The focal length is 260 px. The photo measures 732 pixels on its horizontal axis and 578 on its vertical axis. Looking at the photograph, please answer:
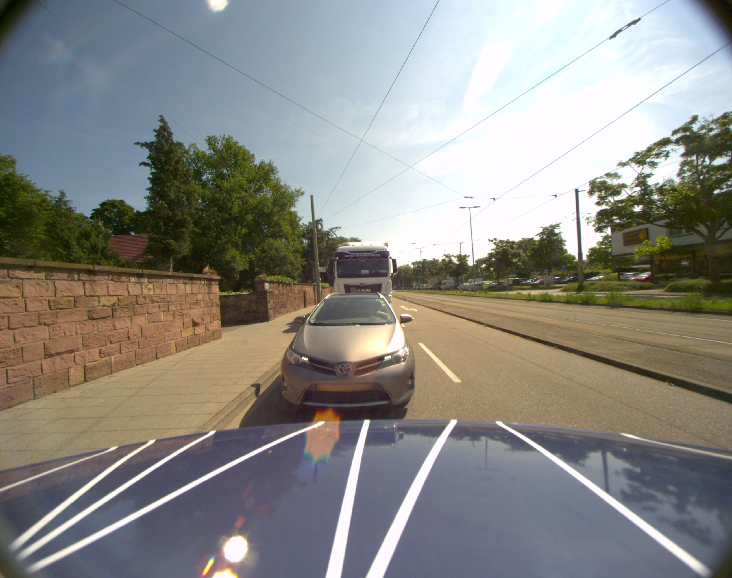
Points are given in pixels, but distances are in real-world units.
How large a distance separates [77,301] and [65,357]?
0.89 meters

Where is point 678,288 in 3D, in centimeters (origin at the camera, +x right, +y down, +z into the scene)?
(2103, -24, 1737)

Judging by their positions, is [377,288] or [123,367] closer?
[123,367]

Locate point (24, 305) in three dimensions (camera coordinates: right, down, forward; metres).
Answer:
(-4.71, 0.19, 3.53)

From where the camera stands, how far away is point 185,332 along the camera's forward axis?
21.5 ft

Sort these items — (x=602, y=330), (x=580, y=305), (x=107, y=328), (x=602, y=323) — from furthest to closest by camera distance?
1. (x=580, y=305)
2. (x=602, y=323)
3. (x=602, y=330)
4. (x=107, y=328)

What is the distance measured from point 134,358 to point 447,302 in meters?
20.5

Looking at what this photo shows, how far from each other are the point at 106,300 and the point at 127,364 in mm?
1293

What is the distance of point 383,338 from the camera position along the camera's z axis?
3.60 meters

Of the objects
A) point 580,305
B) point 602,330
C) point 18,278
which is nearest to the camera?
point 18,278

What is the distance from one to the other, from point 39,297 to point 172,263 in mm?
12165

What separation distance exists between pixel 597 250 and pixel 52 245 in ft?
262

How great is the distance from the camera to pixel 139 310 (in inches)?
208

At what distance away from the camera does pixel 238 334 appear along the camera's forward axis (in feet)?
32.4

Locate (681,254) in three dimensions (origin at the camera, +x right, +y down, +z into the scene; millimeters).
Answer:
(27728, -3304, 22738)

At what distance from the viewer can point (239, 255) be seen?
929 inches

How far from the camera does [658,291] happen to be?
18990 millimetres

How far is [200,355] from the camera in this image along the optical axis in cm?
656

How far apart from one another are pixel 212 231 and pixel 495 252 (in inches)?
1738

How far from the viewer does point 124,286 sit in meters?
5.00

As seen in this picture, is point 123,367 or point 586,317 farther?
point 586,317

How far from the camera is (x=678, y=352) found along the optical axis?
5254mm

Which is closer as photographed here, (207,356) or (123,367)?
(123,367)
